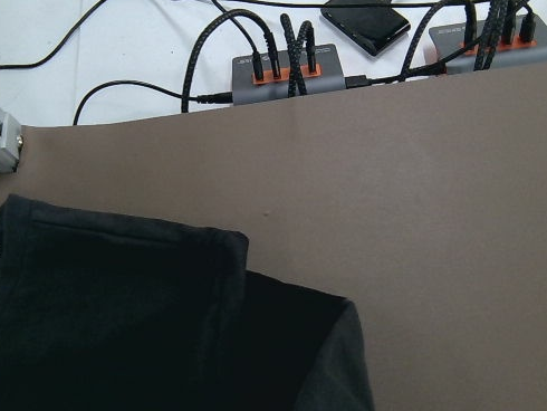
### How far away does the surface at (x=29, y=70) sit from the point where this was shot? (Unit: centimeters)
50.3

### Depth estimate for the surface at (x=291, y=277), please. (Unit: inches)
11.5

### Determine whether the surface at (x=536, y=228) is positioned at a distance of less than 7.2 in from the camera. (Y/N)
N

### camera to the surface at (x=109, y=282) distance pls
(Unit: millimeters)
294

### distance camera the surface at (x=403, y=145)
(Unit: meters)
0.317

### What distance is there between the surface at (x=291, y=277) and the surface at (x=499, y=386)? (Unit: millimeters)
116

